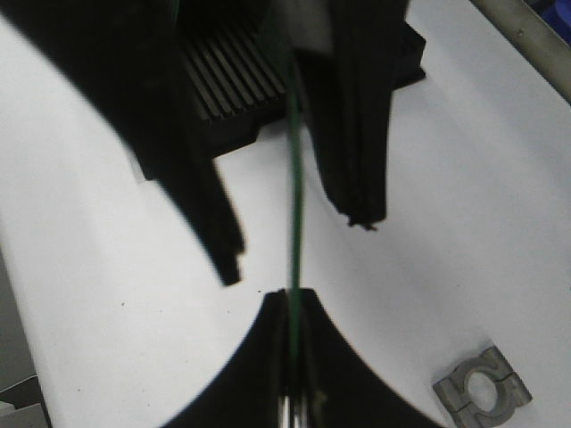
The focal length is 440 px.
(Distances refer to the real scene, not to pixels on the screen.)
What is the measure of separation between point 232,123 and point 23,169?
0.511 feet

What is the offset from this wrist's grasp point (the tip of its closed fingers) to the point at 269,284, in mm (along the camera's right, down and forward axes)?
(-14, 24, 188)

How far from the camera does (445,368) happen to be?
0.293 metres

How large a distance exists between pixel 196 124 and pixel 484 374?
0.949 ft

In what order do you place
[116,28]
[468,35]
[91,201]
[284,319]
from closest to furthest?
[116,28] < [284,319] < [91,201] < [468,35]

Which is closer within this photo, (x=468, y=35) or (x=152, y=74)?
(x=152, y=74)

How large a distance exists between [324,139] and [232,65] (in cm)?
28.4

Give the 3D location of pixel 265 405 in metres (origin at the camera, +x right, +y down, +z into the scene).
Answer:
(-0.004, 0.031, 0.067)

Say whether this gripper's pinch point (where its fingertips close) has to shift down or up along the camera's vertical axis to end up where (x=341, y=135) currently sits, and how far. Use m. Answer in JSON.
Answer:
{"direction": "up", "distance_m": 0.045}

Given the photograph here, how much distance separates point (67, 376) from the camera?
26.5cm

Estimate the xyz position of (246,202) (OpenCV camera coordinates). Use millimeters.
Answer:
(-32, -2, 332)

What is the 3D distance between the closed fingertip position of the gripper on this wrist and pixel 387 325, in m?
0.203

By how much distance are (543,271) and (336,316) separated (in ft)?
0.541

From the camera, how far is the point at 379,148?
0.084m

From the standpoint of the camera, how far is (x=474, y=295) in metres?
0.318

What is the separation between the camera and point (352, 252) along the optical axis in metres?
0.323

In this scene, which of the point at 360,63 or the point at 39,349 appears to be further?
the point at 39,349

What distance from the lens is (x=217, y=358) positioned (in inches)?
11.02

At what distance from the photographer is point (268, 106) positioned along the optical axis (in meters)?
0.342

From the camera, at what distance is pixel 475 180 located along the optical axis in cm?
36.3

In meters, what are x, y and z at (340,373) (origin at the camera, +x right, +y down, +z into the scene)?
(0.009, 0.029, 0.076)

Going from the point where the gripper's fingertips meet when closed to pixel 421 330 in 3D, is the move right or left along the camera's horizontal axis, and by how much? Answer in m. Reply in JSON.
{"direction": "right", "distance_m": 0.091}

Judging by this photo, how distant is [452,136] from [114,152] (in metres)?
0.280

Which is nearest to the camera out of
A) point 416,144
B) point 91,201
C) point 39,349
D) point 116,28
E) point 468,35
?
point 116,28

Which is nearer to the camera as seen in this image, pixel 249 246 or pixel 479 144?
pixel 249 246

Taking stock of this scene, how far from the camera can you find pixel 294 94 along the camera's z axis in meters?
0.100

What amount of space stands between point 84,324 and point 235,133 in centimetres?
17.2
